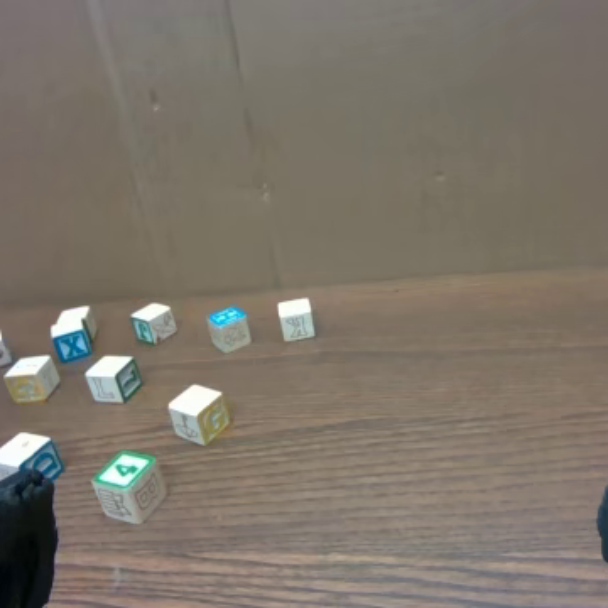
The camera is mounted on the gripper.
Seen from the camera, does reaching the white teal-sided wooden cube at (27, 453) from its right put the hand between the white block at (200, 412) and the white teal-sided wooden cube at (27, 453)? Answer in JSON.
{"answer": "yes"}
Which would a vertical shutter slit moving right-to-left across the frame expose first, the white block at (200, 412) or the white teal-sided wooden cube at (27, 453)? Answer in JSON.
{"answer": "the white block"}
